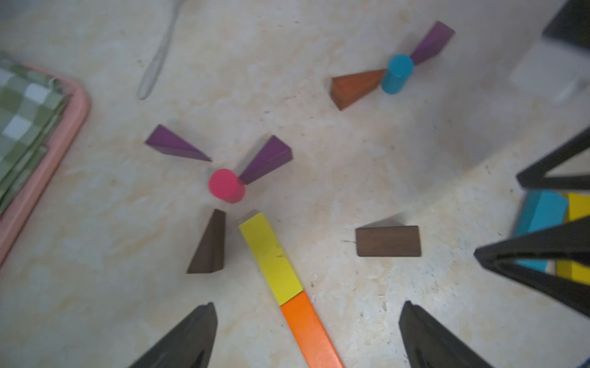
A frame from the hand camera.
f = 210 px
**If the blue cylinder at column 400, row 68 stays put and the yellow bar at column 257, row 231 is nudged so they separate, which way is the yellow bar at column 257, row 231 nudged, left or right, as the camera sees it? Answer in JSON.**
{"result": "left"}

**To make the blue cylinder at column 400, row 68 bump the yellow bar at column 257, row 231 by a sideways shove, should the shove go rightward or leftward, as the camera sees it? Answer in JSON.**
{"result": "leftward"}

